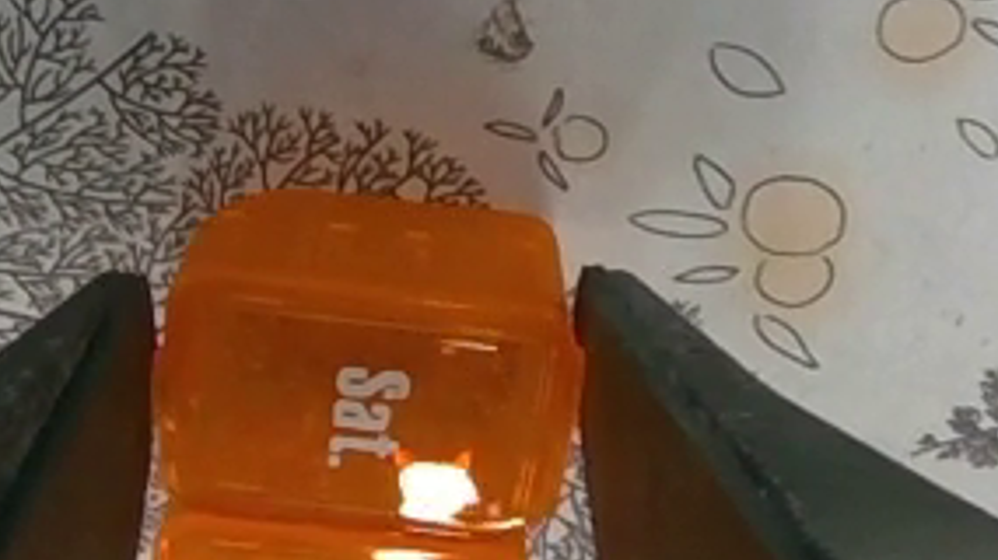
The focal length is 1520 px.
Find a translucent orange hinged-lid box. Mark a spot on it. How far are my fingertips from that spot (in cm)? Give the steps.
Where the fingertips would meet: at (363, 309), depth ≈ 14.9 cm
Translucent orange hinged-lid box: at (372, 365), depth ≈ 14.3 cm
Ahead = object depth - fingertip depth = 14.3 - 14.9 = -0.6 cm
Right of the fingertips ≈ 0.1 cm
Down from the fingertips ≈ 0.5 cm
Straight-line distance = √(ahead² + right² + down²) = √((-0.6)² + 0.1² + 0.5²) = 0.8 cm
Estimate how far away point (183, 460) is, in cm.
14.8
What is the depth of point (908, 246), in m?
0.16
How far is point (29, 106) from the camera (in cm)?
15.9
